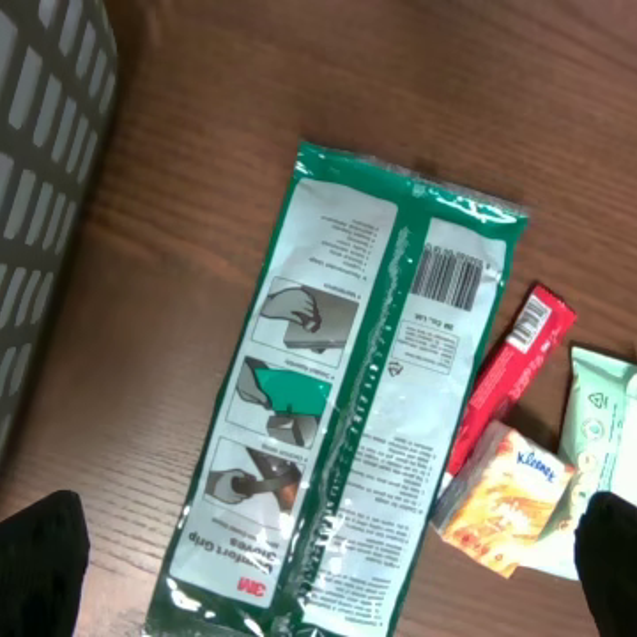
The barcode at (450, 273) lies ahead of the gripper tips, along the gripper axis, by 23.5 centimetres.
Along the gripper's own axes, the green packet at (292, 554) is offset from the fingertips by 2.1 centimetres left, 18.6 centimetres down and 15.8 centimetres forward.
